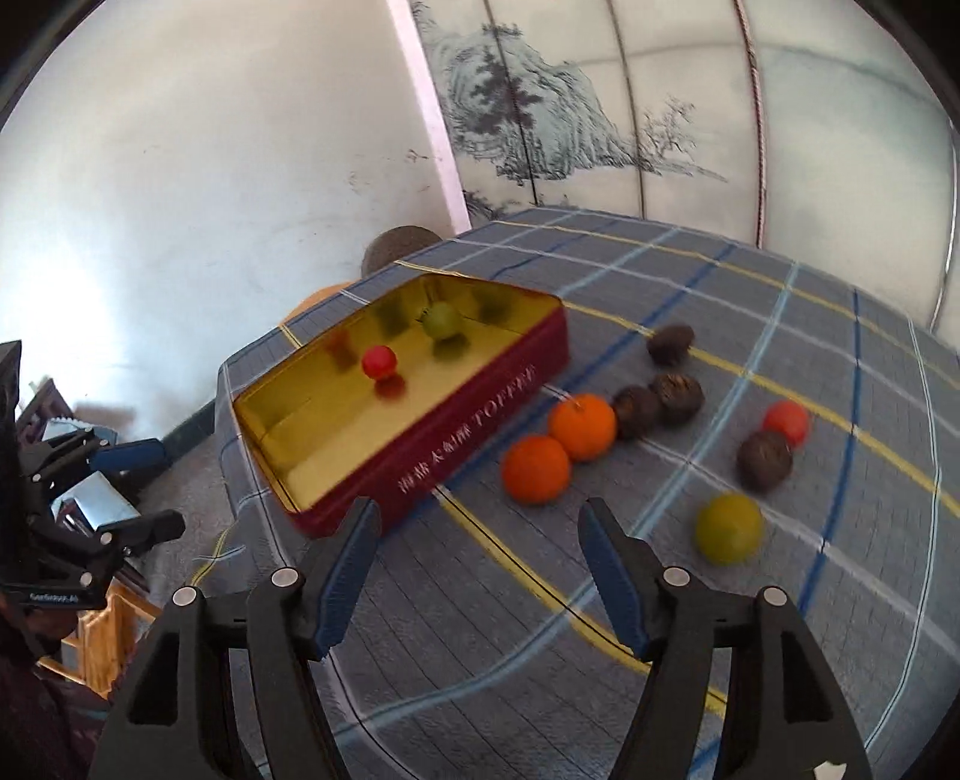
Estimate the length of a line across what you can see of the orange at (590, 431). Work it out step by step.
Physical span ≈ 3.7 cm
Endpoints: (564, 401), (606, 450)
Span in pixels = √((606 − 564)² + (450 − 401)²) = 65 px
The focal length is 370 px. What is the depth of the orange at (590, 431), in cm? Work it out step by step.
Depth = focal length × physical span / span in pixels = 370 × 3.7 / 65 = 21.1 cm
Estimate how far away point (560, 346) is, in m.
0.268
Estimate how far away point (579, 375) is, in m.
0.270
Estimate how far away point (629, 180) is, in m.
0.955
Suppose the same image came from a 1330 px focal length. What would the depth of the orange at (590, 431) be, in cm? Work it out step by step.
Depth = focal length × physical span / span in pixels = 1330 × 3.7 / 65 = 75.7 cm
